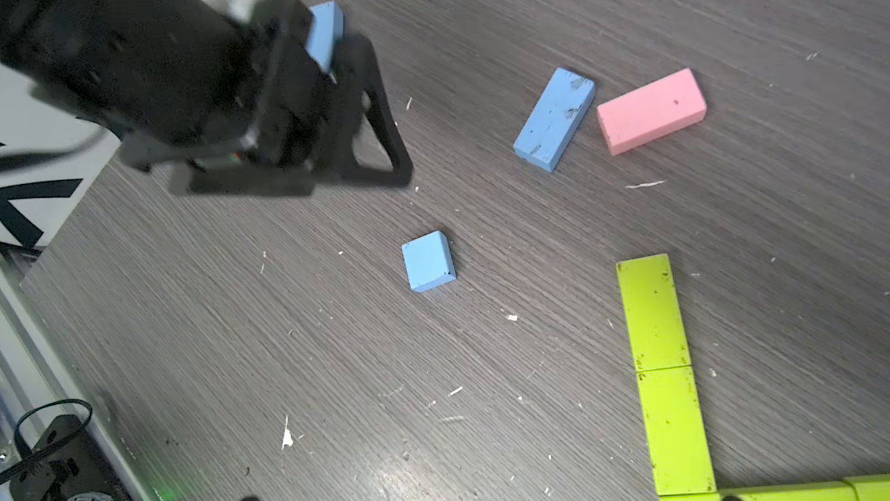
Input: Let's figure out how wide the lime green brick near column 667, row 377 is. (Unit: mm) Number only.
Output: 30
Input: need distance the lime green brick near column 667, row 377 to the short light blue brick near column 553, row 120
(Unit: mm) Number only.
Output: 165
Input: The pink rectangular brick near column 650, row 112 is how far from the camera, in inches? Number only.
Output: 11.2
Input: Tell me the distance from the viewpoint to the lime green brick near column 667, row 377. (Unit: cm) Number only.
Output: 24.9
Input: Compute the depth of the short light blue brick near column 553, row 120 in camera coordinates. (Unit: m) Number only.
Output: 0.302
